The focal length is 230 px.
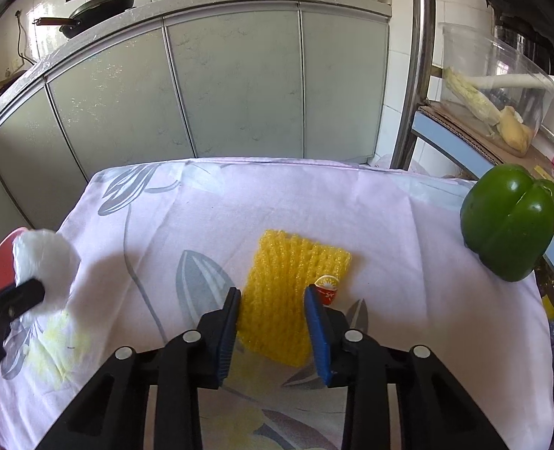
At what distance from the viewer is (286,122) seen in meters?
0.75

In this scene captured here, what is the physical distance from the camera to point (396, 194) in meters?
0.18

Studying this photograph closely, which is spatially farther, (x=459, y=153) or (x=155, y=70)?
(x=155, y=70)

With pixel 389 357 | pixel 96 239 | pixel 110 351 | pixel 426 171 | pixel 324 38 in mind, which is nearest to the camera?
pixel 389 357

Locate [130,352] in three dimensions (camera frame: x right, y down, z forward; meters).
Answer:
(-0.052, 0.045, 0.061)

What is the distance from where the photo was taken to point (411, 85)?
28.3 cm

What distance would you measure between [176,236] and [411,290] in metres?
0.17

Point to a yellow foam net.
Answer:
(286, 271)

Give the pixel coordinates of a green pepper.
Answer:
(509, 230)

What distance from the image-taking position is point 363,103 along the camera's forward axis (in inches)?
30.95

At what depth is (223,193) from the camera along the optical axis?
0.20m

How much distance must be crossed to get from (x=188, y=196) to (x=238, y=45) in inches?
22.78

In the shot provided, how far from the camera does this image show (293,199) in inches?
7.24

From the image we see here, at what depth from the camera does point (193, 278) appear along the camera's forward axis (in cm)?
14.5

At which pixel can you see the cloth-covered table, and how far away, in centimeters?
[271, 196], 18.7 centimeters

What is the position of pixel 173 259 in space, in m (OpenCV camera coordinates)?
(-0.075, 0.025, 0.156)

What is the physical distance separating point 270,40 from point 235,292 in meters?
0.71

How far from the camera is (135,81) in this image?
465mm

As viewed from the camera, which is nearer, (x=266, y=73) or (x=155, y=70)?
(x=155, y=70)

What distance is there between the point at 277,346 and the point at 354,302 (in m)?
0.05

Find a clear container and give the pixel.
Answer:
[498, 79]
